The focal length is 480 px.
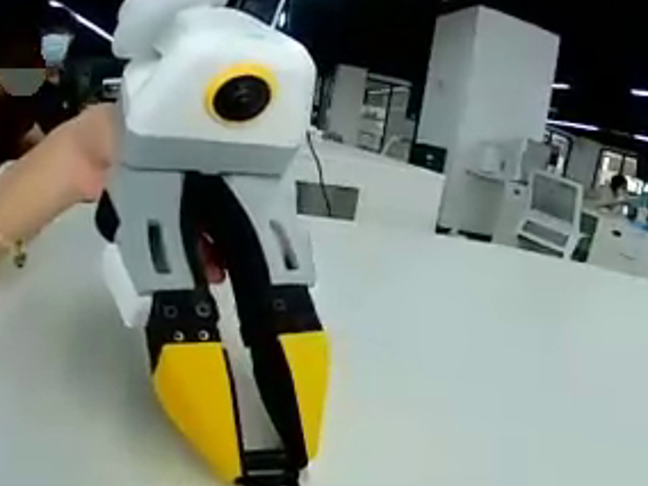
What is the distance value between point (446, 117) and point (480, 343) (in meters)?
4.831

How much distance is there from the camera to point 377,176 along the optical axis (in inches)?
83.35

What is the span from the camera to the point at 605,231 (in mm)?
2684

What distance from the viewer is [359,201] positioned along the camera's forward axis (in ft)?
6.983

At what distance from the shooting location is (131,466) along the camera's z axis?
0.474 ft

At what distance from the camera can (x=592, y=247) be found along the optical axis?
2.771m

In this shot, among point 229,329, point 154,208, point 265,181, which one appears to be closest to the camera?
point 154,208

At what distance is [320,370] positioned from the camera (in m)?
0.178

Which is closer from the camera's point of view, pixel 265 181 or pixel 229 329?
pixel 265 181

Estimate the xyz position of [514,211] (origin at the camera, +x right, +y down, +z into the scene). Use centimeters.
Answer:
(150.3, -30.8, 363.1)

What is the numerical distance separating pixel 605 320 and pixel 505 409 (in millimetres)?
268

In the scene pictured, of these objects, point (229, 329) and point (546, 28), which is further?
point (546, 28)

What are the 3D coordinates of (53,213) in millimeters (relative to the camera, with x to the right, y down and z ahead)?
(-174, -28, 280)

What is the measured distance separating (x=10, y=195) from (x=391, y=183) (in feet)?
6.359

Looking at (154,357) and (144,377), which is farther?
(144,377)

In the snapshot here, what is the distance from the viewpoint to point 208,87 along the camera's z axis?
0.522 feet

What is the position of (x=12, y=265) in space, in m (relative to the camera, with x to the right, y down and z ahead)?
(-0.246, 0.005, 0.326)

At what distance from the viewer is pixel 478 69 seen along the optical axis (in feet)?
14.627

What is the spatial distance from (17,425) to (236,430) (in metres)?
0.093

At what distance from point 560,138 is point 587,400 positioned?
649.7 centimetres

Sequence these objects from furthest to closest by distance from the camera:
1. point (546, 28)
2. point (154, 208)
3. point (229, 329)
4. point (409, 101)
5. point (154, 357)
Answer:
1. point (409, 101)
2. point (546, 28)
3. point (229, 329)
4. point (154, 208)
5. point (154, 357)

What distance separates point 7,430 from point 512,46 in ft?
17.223

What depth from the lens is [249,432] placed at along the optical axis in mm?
175
